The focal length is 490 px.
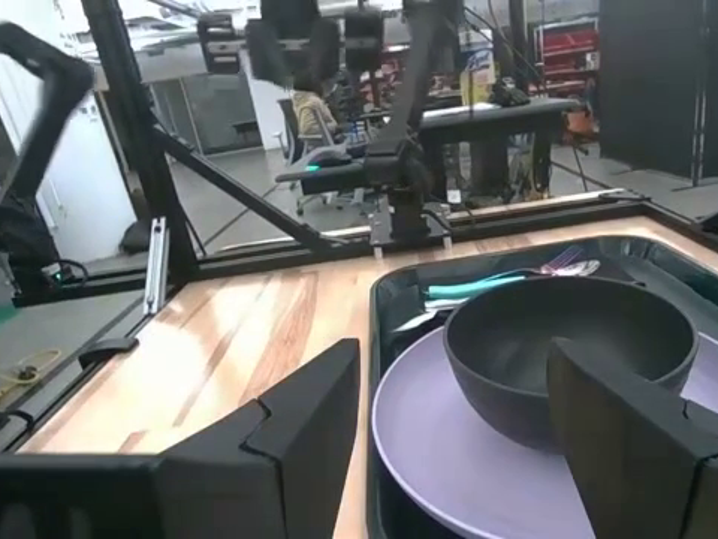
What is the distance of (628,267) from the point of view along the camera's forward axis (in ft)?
1.803

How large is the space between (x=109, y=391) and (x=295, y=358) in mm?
186

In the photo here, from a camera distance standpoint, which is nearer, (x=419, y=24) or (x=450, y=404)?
(x=450, y=404)

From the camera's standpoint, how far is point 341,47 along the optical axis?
0.523 m

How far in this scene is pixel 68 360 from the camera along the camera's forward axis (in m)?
0.592

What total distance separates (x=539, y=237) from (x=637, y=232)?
137 mm

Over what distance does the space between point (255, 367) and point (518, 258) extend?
13.52 inches

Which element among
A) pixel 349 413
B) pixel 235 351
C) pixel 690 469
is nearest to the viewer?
pixel 690 469

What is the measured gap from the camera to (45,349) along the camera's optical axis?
2810 millimetres

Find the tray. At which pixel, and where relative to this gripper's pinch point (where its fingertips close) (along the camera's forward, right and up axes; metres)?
(391, 491), offset (0.181, -0.002, -0.113)

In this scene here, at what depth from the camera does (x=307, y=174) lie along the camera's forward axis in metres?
1.260

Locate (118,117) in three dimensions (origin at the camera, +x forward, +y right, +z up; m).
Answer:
(0.707, -0.330, 0.210)

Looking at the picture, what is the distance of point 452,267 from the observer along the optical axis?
61.1cm

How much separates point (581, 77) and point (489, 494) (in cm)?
532.9

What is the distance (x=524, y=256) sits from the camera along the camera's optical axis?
0.606 m

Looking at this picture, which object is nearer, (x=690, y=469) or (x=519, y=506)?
(x=690, y=469)

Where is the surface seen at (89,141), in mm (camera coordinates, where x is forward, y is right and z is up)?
(4094, -2136, 1019)

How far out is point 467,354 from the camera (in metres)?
0.325
